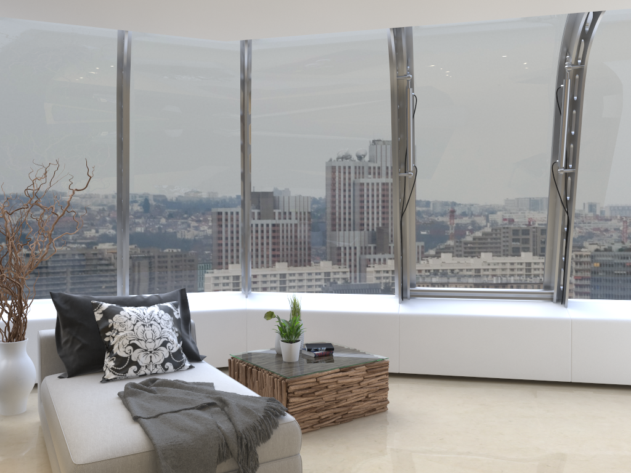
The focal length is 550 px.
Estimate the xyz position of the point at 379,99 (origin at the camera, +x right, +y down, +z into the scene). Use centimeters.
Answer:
(61, -131, 521)

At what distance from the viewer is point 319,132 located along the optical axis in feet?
17.8

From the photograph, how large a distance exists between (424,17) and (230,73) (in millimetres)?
2186

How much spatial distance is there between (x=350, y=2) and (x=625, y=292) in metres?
3.87

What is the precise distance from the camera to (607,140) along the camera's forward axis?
16.1 ft

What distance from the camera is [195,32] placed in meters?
4.05

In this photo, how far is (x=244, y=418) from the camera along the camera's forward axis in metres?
2.83

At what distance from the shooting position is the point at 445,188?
17.5ft

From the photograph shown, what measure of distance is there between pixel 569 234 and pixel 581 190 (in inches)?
18.4

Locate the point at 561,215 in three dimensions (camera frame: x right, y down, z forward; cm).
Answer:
(223, -19, 497)

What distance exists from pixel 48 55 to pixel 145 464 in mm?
3742

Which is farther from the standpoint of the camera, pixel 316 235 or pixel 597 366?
pixel 316 235

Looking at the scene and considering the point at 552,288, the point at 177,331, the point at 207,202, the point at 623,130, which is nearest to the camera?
the point at 177,331

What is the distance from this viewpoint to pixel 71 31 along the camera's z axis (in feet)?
15.1

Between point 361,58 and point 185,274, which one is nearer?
point 361,58

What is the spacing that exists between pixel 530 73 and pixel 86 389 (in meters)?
4.37

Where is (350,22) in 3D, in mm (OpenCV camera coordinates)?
(250, -1510, 3852)

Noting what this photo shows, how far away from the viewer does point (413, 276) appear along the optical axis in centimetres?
563

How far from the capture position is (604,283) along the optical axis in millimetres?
5298

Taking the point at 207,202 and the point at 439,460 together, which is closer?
the point at 439,460

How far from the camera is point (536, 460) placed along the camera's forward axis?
3393mm

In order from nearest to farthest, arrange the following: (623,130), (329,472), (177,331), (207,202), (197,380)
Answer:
(329,472), (197,380), (177,331), (623,130), (207,202)

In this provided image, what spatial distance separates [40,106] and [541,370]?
512 cm
